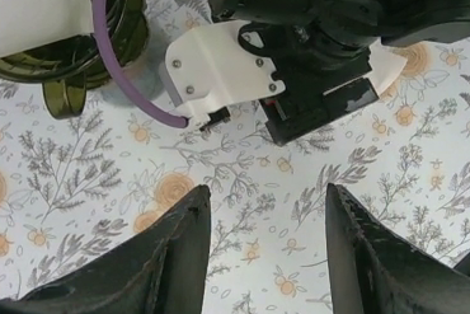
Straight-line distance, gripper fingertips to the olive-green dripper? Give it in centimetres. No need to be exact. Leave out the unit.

20

